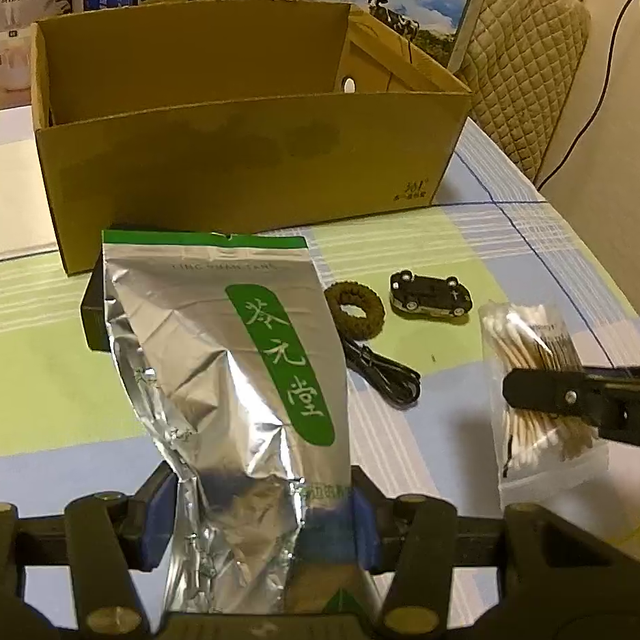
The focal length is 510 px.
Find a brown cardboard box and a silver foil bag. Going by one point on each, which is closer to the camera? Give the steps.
Brown cardboard box: at (222, 120), depth ~ 29.7 cm
Silver foil bag: at (226, 348), depth ~ 13.9 cm
Depths: 13.9 < 29.7
Closer: silver foil bag
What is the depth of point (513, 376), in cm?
20.6
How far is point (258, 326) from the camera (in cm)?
15.0
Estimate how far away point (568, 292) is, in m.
0.42
